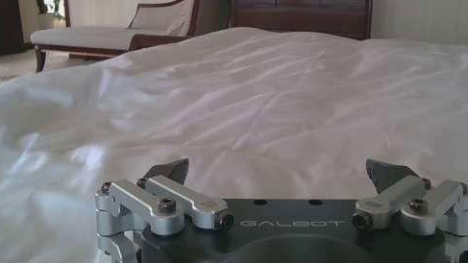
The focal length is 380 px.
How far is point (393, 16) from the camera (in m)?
3.270
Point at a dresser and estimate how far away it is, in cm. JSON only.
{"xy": [334, 6], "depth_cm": 292.1}
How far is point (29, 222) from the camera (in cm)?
30.2
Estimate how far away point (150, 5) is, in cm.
375.3
